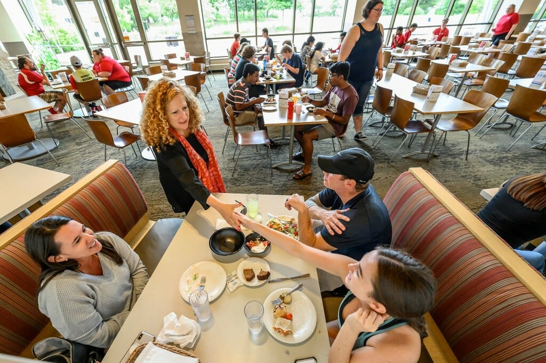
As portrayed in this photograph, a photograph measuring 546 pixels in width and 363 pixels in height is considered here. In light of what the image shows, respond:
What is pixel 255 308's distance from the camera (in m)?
0.96

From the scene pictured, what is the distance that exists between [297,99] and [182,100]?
2.32m

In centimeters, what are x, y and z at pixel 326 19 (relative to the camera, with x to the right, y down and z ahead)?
(208, -630, 881)

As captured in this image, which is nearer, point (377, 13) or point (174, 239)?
point (174, 239)

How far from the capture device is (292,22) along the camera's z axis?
28.7 ft

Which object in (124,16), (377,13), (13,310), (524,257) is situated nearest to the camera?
(13,310)

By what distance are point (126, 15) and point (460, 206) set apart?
35.8 feet

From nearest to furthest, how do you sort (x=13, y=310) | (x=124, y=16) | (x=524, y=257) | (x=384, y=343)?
(x=384, y=343) → (x=13, y=310) → (x=524, y=257) → (x=124, y=16)

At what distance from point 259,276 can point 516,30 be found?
15555mm

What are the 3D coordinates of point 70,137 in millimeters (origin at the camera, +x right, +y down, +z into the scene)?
(-4141, -892, 4629)

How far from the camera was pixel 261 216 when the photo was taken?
60.0 inches

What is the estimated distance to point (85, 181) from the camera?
1.57 m

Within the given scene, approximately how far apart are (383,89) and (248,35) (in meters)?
7.29

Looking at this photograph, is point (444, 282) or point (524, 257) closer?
point (444, 282)

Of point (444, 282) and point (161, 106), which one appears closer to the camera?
point (444, 282)

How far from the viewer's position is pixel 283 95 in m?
3.36

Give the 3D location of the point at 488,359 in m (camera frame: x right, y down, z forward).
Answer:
(0.90, 0.74, 0.94)

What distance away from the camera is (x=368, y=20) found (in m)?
3.28

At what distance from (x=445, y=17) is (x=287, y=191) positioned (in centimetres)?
1150

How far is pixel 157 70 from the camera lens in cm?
573

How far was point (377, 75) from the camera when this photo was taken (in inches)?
169

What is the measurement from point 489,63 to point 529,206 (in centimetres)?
624

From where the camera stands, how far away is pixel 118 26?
813 cm
